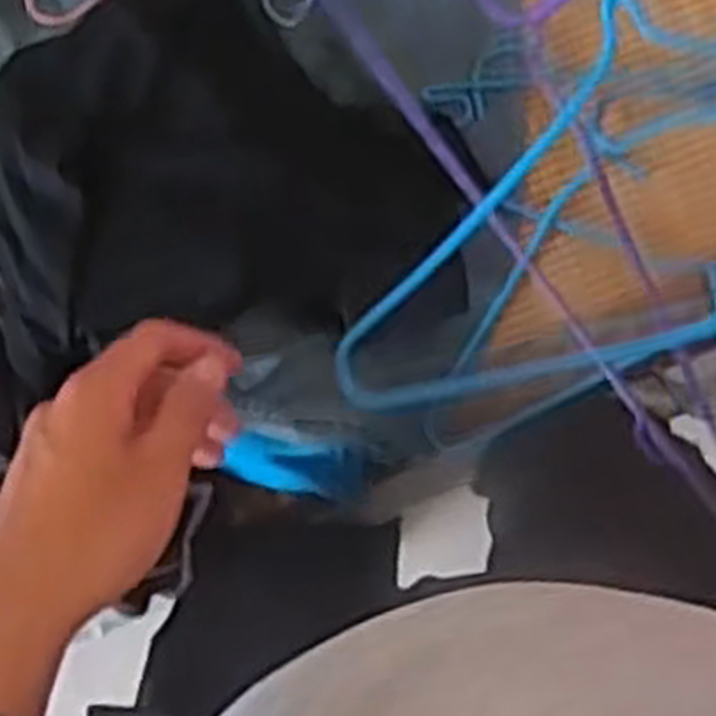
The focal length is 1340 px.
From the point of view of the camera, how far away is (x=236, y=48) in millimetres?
845

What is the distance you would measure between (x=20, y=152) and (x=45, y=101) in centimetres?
3.6

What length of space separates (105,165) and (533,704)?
1.549 ft

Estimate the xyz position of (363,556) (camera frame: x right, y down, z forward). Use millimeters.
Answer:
(3, 157, 1086)

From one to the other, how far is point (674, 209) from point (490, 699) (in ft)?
1.79

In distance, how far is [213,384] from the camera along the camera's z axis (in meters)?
0.53

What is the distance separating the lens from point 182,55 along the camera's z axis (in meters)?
0.82

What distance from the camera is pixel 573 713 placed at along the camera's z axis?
461 mm

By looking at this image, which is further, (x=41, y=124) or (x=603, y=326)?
(x=603, y=326)

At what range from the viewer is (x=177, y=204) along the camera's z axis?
32.34 inches

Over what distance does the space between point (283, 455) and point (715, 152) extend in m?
0.35

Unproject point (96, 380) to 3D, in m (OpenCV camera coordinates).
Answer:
(-0.098, 0.009, 0.498)

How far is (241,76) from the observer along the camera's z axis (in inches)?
33.10

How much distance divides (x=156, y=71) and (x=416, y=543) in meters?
0.56

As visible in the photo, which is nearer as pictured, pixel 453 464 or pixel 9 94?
pixel 9 94

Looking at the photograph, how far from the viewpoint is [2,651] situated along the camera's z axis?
0.43 m

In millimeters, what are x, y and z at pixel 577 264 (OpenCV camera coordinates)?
(151, -66, 945)

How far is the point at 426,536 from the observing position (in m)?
1.24

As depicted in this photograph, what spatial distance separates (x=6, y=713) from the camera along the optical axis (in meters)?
0.42

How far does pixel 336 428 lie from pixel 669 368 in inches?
9.24
